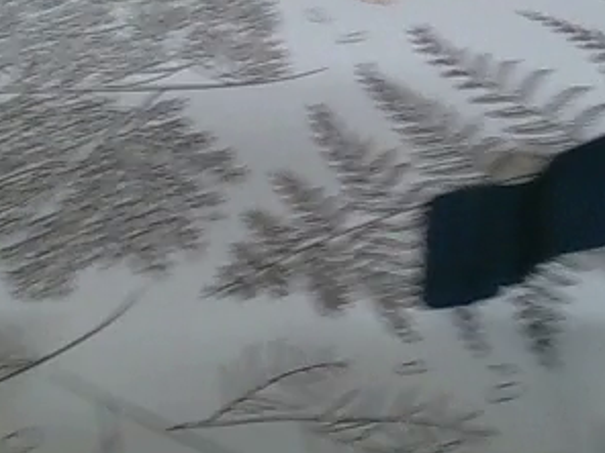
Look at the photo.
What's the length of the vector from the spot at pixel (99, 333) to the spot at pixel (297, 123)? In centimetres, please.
7
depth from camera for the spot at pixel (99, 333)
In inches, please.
6
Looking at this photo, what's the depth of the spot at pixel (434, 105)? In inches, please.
7
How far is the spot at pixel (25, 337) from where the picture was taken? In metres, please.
0.15
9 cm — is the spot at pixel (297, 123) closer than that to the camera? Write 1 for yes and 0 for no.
0
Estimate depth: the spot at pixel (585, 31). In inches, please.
8
